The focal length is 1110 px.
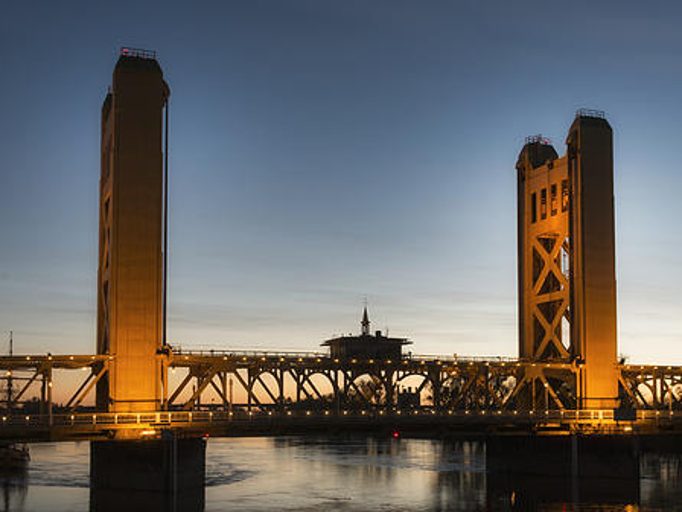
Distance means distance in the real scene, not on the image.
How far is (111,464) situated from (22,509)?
25.2 feet

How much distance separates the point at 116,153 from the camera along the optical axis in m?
73.2

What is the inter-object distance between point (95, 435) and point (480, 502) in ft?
84.4

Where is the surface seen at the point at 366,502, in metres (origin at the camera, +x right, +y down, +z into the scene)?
(1.71, 16.76, 75.79)

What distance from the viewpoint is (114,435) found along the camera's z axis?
68652 mm

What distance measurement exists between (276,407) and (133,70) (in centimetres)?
2443

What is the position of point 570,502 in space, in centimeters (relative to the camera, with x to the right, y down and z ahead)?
(1533, 1645, 7430)

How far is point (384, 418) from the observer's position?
7833 cm

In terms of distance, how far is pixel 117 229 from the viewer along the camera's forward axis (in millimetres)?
72306

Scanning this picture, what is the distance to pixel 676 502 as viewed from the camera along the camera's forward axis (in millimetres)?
72955

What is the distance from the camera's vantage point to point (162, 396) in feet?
235

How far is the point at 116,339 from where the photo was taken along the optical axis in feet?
233

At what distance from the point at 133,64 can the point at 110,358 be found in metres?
19.6

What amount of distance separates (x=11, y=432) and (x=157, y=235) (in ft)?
51.7

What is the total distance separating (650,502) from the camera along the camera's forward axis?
73.0 meters

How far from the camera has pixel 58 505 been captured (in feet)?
231

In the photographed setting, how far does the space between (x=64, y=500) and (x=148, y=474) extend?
7179 millimetres

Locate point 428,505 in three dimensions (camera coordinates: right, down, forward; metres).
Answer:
(5.74, 16.33, 72.90)
